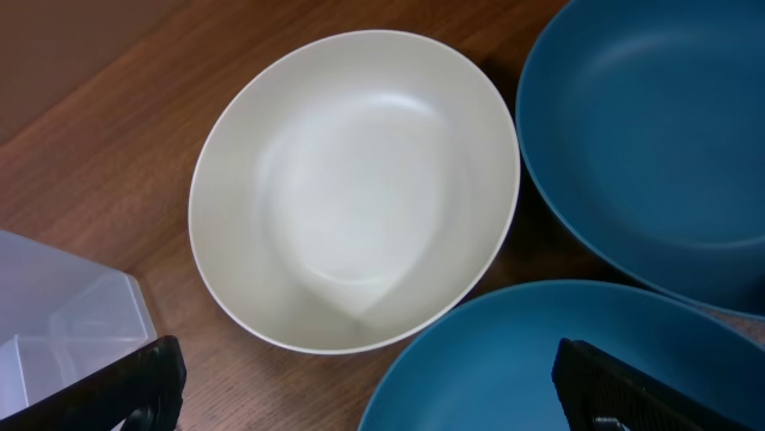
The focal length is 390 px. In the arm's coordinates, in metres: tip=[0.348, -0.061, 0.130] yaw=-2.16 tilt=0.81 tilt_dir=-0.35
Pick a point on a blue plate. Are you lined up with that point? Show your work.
Blue plate: at (469, 381)
Going straight down, the gripper lands at: (431, 356)
Error right in the image ≈ 0.016 m
Error up in the image ≈ -0.012 m
Image right, in the arm's axes = (cos(yaw), sin(yaw)) = (cos(-2.16), sin(-2.16)) = (-0.556, -0.831)
Image up, in the arm's axes = (-sin(yaw), cos(yaw)) = (0.831, -0.556)
Move = error right × image right + error up × image up = 0.016 × (-0.556, -0.831) + (-0.012) × (0.831, -0.556) = (-0.019, -0.007) m
Target = tip + move = (0.348, -0.061) + (-0.019, -0.007) = (0.329, -0.068) m
Distance to move = √((-0.019)² + (-0.007)²) = 0.02025 m
Lined up (within 0.02 m)? 0.02025 ≥ 0.02, so no
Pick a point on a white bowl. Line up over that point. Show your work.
White bowl: at (356, 175)
Going straight down, the gripper lands at: (431, 356)
Error right in the image ≈ -0.053 m
Error up in the image ≈ 0.121 m
Image right, in the arm's axes = (cos(yaw), sin(yaw)) = (cos(-2.16), sin(-2.16)) = (-0.556, -0.831)
Image up, in the arm's axes = (-sin(yaw), cos(yaw)) = (0.831, -0.556)
Move = error right × image right + error up × image up = -0.053 × (-0.556, -0.831) + 0.121 × (0.831, -0.556) = (0.130, -0.023) m
Target = tip + move = (0.348, -0.061) + (0.130, -0.023) = (0.478, -0.084) m
Distance to move = √(0.130² + (-0.023)²) = 0.132 m
Lined up before moving (within 0.02 m)? 0.132 ≥ 0.02, so no
